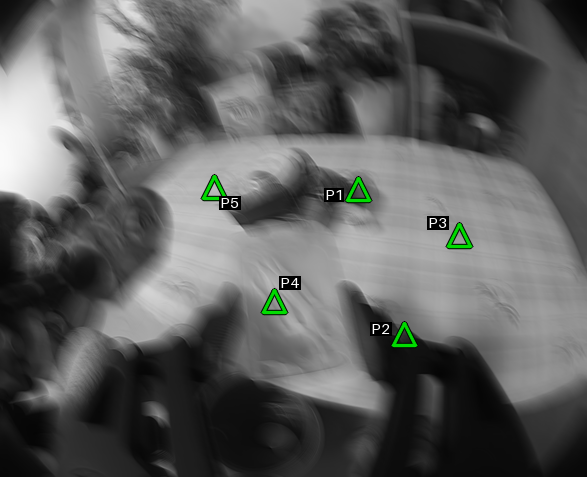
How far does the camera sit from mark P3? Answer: approximately 0.285 m
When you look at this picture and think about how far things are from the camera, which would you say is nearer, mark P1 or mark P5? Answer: mark P1
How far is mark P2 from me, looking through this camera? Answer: approximately 0.075 m
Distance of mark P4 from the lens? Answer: approximately 0.109 m
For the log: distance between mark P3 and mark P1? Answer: approximately 0.180 m
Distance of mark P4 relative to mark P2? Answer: approximately 0.064 m
